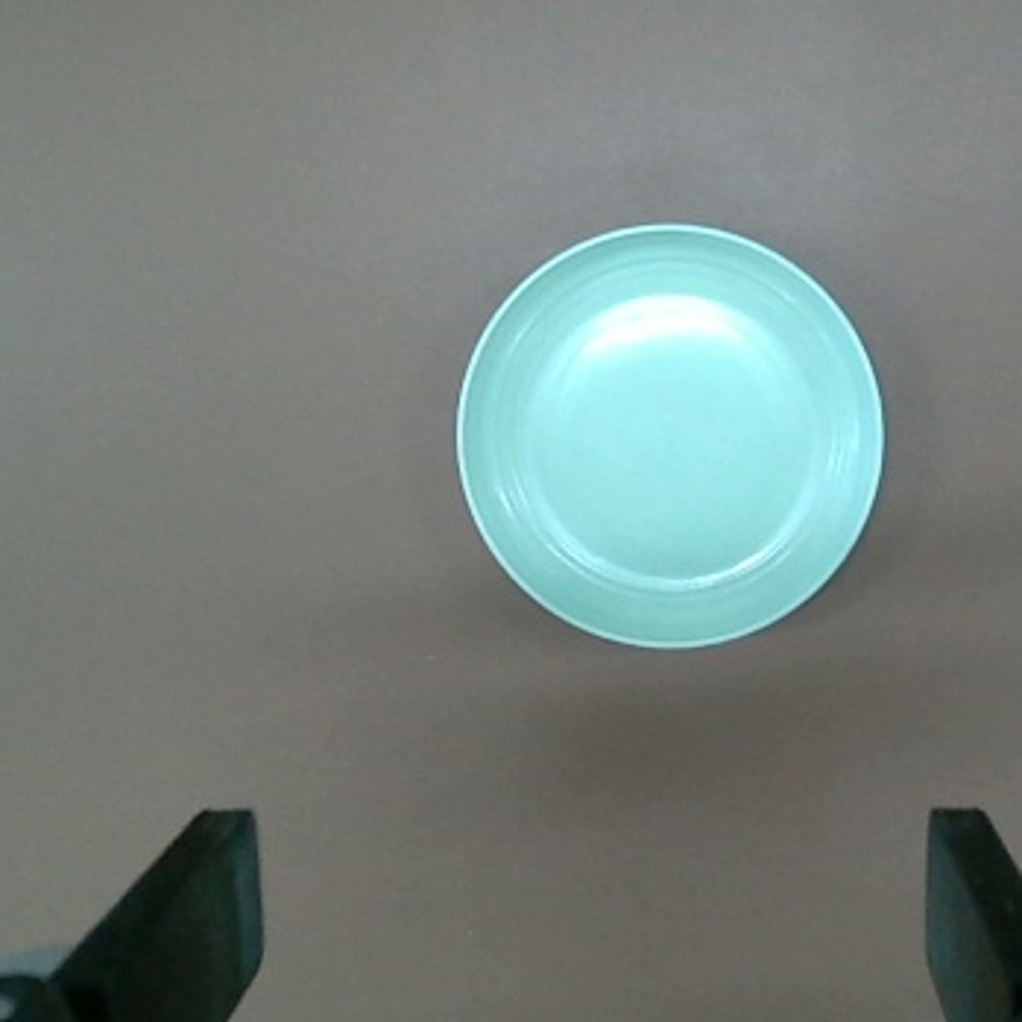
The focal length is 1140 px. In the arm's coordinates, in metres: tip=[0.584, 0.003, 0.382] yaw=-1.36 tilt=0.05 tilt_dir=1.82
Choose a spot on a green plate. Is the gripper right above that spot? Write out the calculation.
Green plate: pixel (669, 414)
Where the gripper would land: (686, 463)
Gap right in the picture ≈ -0.008 m
Gap up in the picture ≈ 0.024 m
Picture right, in the arm's axes = (cos(yaw), sin(yaw)) = (cos(-1.36), sin(-1.36)) = (0.209, -0.978)
Picture up, in the arm's axes = (-sin(yaw), cos(yaw)) = (0.978, 0.209)
Move = gap right × picture right + gap up × picture up = -0.008 × (0.209, -0.978) + 0.024 × (0.978, 0.209) = (0.022, 0.013) m
New position = tip + move = (0.584, 0.003) + (0.022, 0.013) = (0.606, 0.016) m
Distance to move = √(0.022² + 0.013²) = 0.026 m
Lined up (within 0.02 m)? 0.026 ≥ 0.02, so no
